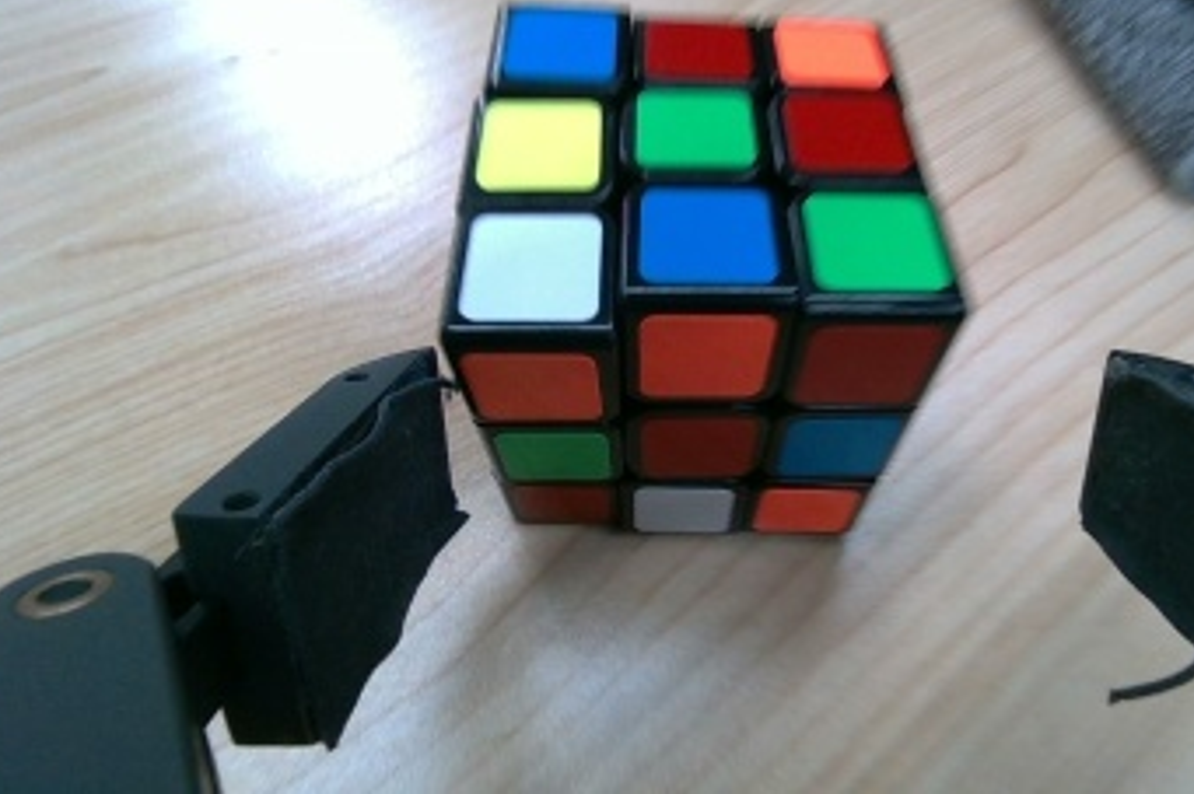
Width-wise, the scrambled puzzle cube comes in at 0.052 m.
